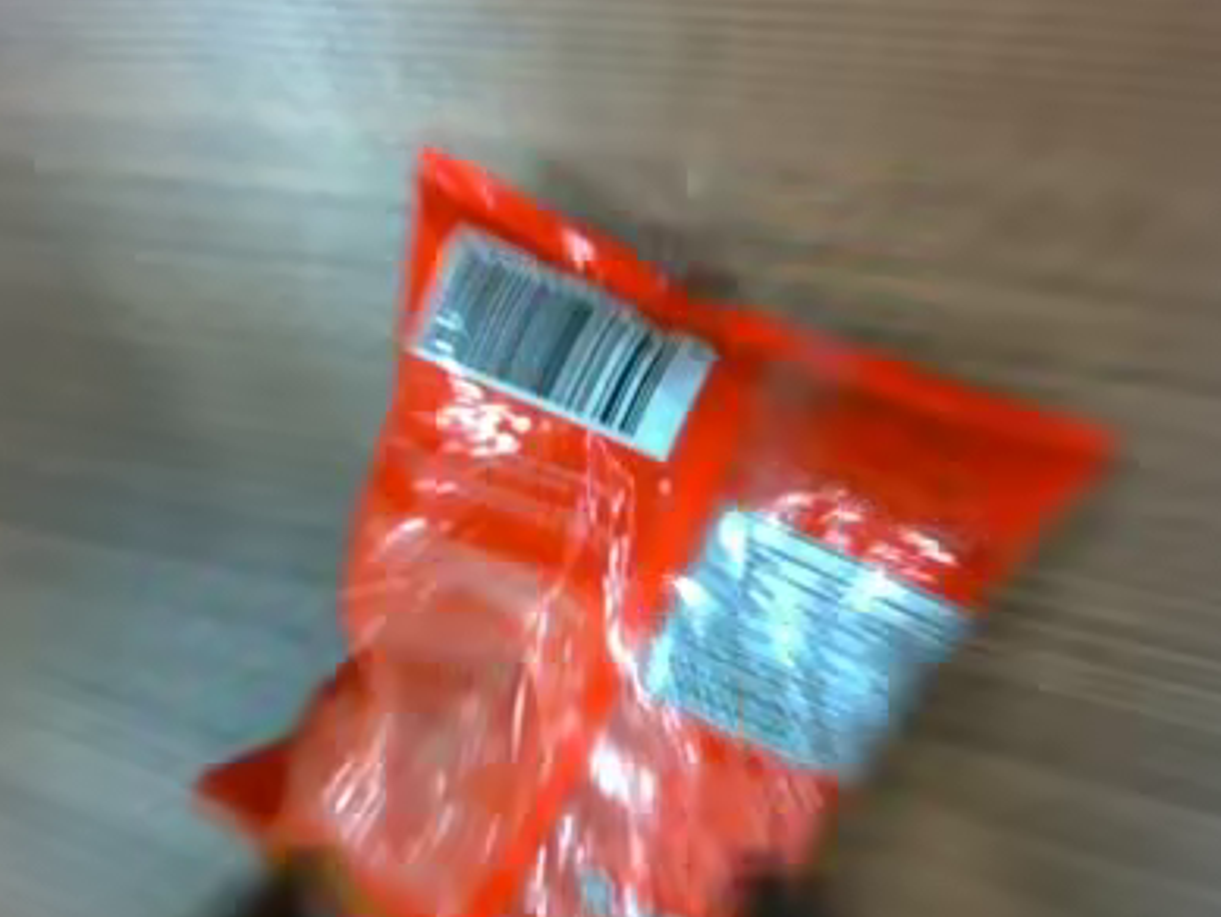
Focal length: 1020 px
- Can you estimate how wide the white barcode label seen at column 525, row 331 actually is?
- about 1.8 centimeters
